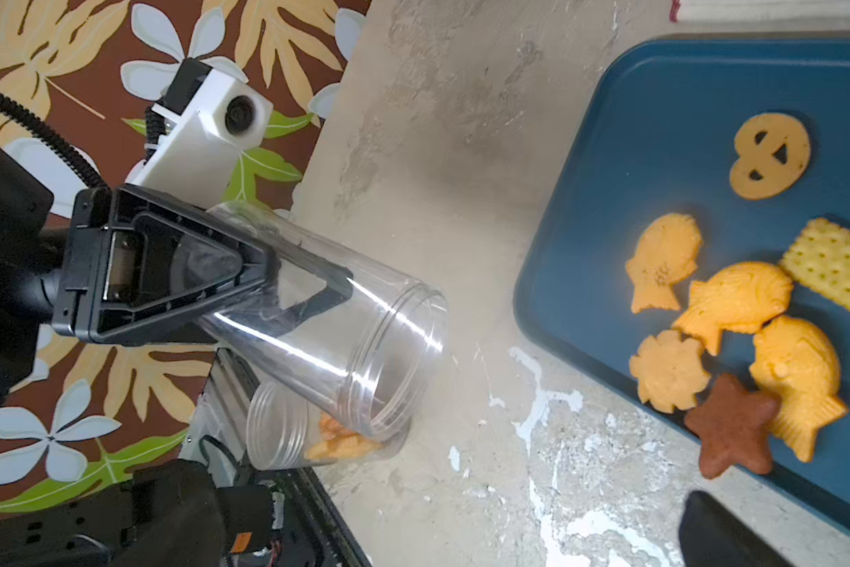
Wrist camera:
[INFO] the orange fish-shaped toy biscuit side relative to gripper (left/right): right
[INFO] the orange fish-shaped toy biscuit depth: 285 millimeters
